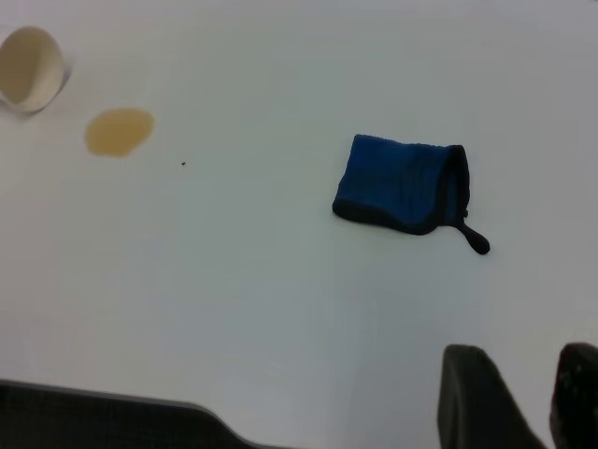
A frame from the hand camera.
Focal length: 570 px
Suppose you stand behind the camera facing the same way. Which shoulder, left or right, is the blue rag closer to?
Right.
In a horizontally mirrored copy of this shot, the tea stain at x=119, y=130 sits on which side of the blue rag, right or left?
Right.
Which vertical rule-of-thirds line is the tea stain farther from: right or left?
Right.
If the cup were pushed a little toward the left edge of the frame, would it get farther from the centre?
Yes.
